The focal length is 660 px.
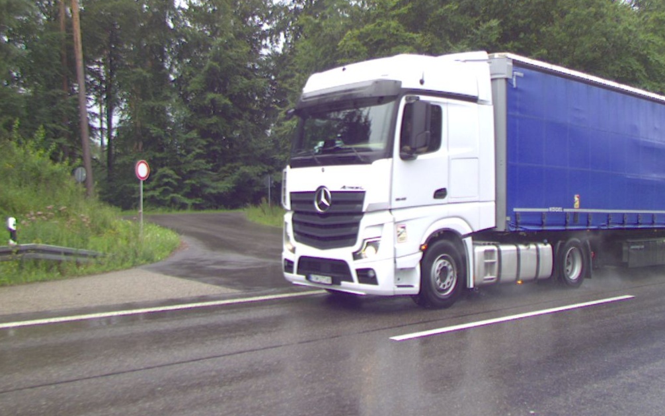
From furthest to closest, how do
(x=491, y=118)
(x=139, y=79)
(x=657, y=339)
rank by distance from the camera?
(x=139, y=79)
(x=657, y=339)
(x=491, y=118)

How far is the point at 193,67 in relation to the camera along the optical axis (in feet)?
190

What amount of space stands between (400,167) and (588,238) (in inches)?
199

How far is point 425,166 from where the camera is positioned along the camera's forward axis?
379 inches

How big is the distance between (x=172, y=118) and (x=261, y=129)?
9.44 meters

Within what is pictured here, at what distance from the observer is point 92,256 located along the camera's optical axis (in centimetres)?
1532

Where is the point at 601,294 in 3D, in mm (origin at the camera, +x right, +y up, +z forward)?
(4547, -1411, 11263)

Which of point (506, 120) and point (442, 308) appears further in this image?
point (506, 120)

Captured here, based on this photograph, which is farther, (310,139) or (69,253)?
(69,253)

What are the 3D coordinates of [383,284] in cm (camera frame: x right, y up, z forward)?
(73, -106, 942)

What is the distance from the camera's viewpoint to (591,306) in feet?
33.2

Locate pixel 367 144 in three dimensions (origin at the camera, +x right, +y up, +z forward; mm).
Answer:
(519, 907, 9776)

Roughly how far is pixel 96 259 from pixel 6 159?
699cm

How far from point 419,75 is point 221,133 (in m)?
49.2

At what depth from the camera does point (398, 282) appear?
30.6 feet

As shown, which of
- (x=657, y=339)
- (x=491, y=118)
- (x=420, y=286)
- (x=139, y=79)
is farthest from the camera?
(x=139, y=79)

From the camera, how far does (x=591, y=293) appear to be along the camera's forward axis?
37.0ft

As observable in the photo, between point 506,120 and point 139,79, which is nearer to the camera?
point 506,120

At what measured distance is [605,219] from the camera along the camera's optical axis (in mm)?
13023

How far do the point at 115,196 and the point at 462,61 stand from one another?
50.3 metres

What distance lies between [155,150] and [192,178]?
4.04m

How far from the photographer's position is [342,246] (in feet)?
32.7

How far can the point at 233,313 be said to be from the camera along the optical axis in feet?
30.4
